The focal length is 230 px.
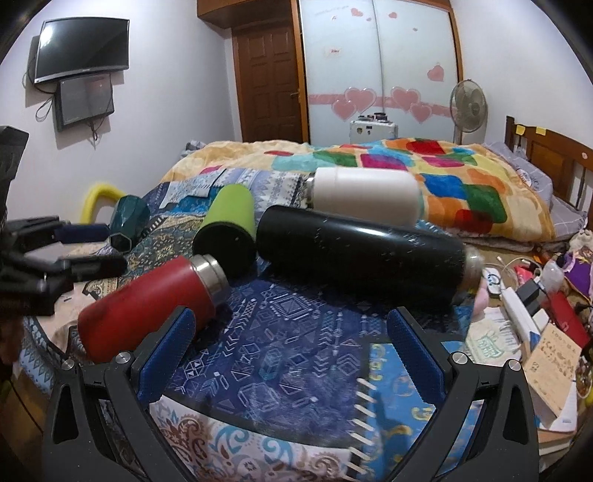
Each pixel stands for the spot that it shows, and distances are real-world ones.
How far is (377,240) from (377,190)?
99 millimetres

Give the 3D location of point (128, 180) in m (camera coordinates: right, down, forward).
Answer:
(-1.064, -0.428, 1.189)

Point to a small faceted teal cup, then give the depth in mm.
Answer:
(128, 223), 297 mm

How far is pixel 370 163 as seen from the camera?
678mm

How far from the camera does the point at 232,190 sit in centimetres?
31.0

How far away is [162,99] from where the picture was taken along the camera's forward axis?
1.330 meters

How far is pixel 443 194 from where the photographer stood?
54.3cm

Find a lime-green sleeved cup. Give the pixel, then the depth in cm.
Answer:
(226, 230), 20.6 cm

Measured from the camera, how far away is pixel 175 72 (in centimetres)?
137.1

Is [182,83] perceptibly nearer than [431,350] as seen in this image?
No

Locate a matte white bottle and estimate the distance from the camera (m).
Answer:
(365, 195), 0.246 m

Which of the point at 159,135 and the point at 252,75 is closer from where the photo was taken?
the point at 159,135

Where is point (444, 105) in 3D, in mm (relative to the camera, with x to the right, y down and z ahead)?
(1391, -1261, 1421)

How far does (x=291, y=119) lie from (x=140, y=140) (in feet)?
5.738

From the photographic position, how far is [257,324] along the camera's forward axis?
176mm

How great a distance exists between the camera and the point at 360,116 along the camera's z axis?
62.34 inches

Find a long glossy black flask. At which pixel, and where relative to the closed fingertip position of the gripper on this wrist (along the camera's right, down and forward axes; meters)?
[360,252], offset (0.053, -0.031, 0.043)

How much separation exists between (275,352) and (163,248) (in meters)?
0.239

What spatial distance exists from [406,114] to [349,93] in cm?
53.8

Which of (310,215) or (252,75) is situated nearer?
(310,215)

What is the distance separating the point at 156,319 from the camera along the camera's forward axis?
126mm
